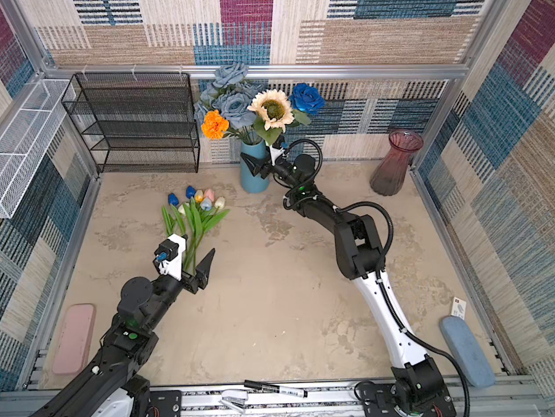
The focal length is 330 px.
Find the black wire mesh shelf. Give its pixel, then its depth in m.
(137, 121), 1.130 m
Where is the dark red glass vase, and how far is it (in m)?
(389, 178), 1.061 m
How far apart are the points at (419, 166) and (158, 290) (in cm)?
108.2
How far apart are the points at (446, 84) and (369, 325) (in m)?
0.777
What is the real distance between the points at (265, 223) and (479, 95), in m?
0.715
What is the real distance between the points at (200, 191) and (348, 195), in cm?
51.4
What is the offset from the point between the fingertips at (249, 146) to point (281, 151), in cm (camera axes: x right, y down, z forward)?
9.0, 3.1, -9.6
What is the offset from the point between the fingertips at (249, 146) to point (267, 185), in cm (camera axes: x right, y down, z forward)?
6.7, 11.6, 12.6
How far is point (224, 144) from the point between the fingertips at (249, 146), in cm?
19.6
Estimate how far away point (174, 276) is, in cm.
69.0
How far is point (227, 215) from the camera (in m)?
1.104
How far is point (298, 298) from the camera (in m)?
0.921
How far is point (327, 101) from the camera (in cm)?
109.2
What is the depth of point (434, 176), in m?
1.184
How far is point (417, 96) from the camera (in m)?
1.084
